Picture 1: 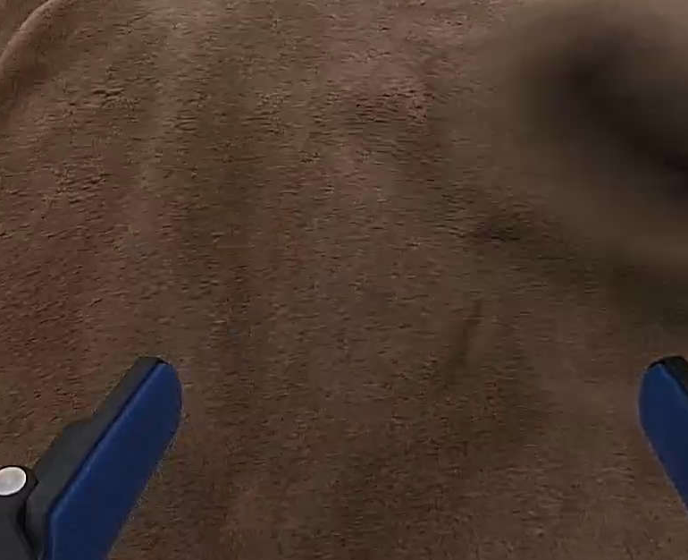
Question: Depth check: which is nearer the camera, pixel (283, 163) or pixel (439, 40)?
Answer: In the depth comparison of pixel (283, 163) and pixel (439, 40), the closer one is pixel (283, 163).

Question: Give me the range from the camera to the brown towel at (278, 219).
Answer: Looking through the camera, the brown towel at (278, 219) is about 5.9in away.

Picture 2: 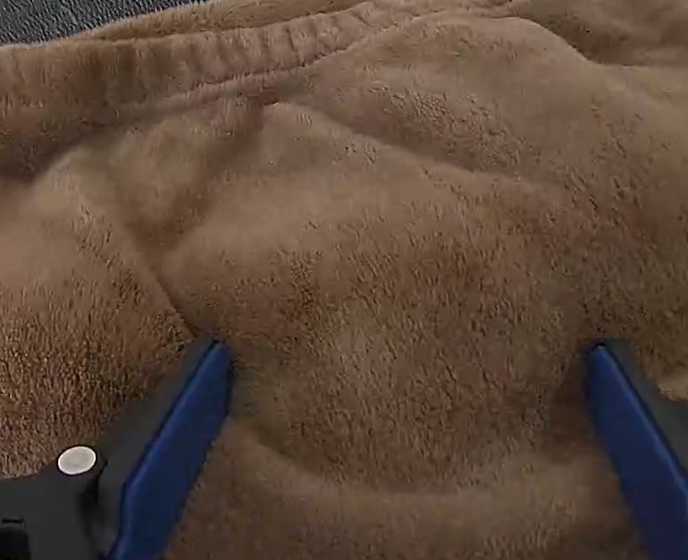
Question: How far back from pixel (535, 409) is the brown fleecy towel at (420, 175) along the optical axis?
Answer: The brown fleecy towel at (420, 175) is farther from the camera than pixel (535, 409) by 0.9in.

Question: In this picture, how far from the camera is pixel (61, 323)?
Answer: Pixel (61, 323) appears at a camera distance of 4.5in.

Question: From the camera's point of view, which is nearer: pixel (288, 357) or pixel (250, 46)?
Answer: The nearer to the camera, of pixel (288, 357) and pixel (250, 46), is pixel (288, 357).

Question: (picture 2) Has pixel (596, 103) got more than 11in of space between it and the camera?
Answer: no

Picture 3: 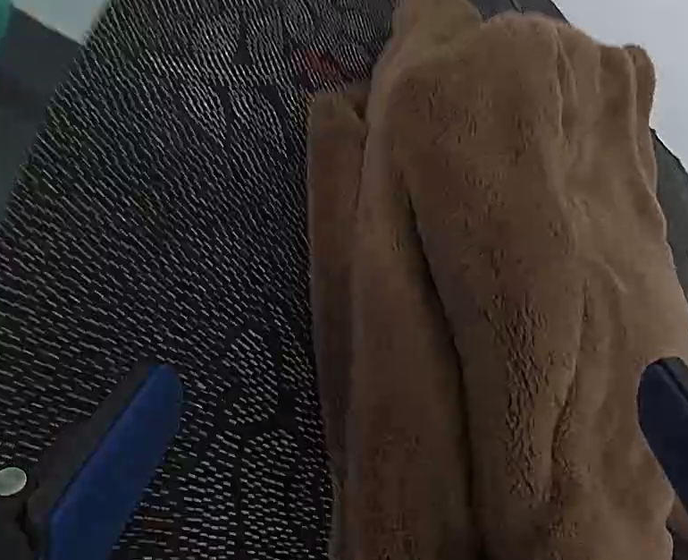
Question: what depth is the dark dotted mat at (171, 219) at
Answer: In camera coordinates, the dark dotted mat at (171, 219) has a depth of 5.9in.

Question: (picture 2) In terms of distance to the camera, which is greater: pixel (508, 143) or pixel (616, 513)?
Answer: Of pixel (508, 143) and pixel (616, 513), the one farther from the camera is pixel (508, 143).

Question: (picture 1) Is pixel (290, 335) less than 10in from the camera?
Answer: yes

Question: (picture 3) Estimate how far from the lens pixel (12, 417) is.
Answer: Seen from the camera, pixel (12, 417) lies at a depth of 4.3in.

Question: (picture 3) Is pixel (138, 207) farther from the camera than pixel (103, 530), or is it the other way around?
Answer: As for pixel (138, 207) and pixel (103, 530), the farther away is pixel (138, 207).

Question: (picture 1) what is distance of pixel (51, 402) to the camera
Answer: Pixel (51, 402) has a depth from the camera of 4.8in.

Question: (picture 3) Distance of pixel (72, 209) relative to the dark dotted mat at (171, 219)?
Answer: The vector from the dark dotted mat at (171, 219) to pixel (72, 209) has a length of 1.2in.

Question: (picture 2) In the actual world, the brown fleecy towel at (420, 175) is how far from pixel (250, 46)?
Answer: A string stretched from the brown fleecy towel at (420, 175) to pixel (250, 46) would measure 3.1in.

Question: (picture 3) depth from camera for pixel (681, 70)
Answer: Pixel (681, 70) is at a depth of 19.3in.

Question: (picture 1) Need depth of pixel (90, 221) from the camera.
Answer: Relative to the camera, pixel (90, 221) sits at a depth of 5.6in.

